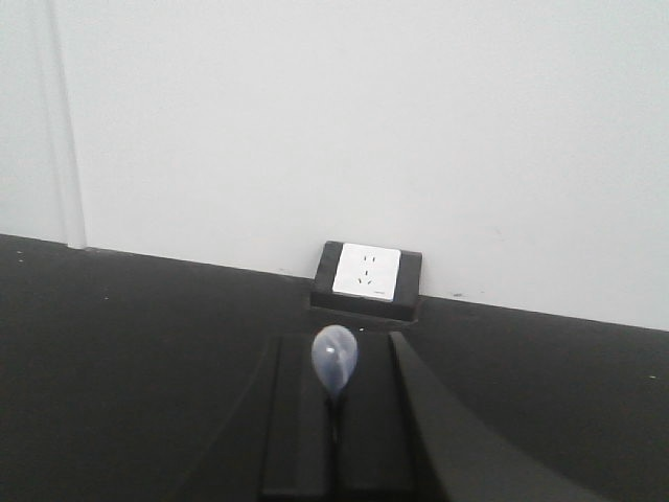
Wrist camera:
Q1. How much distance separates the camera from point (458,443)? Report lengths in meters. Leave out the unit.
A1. 0.077

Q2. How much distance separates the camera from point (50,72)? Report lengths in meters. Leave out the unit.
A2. 0.775

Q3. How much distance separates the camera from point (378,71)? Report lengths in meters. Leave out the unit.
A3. 0.671

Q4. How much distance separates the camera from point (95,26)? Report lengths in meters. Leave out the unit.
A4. 0.736

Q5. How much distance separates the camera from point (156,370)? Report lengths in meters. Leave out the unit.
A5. 0.558

